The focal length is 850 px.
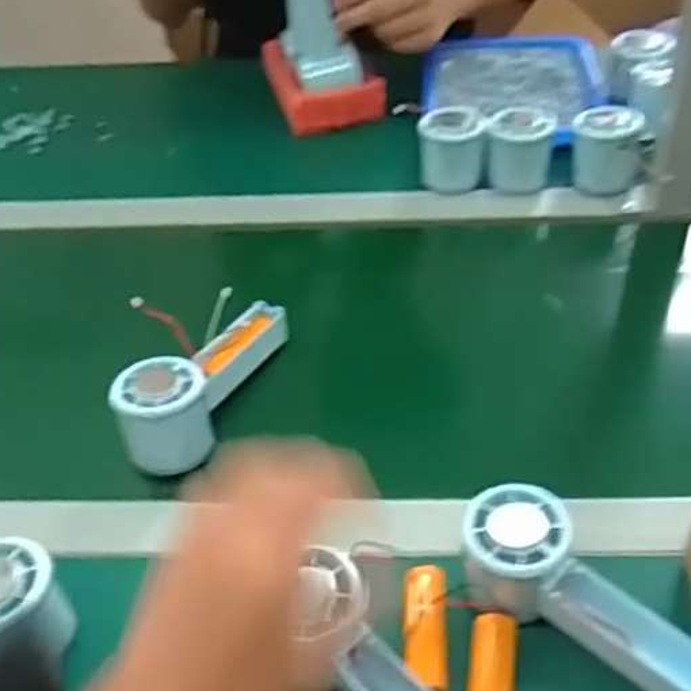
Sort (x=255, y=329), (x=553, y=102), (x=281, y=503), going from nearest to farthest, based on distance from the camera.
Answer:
(x=281, y=503) < (x=255, y=329) < (x=553, y=102)

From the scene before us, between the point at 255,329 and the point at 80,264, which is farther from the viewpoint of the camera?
the point at 80,264

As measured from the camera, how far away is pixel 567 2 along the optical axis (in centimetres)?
191.4

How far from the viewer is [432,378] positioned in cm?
116.8

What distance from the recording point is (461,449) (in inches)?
47.06

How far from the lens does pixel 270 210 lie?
76.6cm

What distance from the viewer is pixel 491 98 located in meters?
0.871

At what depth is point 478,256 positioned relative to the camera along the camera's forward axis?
1.085 metres

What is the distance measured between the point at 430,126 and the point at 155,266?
380 millimetres

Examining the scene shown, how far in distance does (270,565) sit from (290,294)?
762 mm

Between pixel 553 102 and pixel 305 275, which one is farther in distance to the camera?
pixel 305 275

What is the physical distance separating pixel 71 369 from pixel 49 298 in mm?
82

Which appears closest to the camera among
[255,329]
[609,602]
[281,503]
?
[281,503]

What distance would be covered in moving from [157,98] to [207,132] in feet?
0.295

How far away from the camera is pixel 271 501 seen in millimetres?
361

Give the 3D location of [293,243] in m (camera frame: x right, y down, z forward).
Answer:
(-0.064, -0.125, 1.062)

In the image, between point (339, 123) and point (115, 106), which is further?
point (115, 106)

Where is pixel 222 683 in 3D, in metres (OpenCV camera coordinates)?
(-0.049, 0.134, 0.335)

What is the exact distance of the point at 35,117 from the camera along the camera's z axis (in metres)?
0.958

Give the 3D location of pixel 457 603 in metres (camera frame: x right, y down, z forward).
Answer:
(0.063, 0.146, 0.475)

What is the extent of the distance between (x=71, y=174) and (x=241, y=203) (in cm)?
23.1

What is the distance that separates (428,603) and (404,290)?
27.16 inches

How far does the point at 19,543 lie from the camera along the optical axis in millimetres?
466
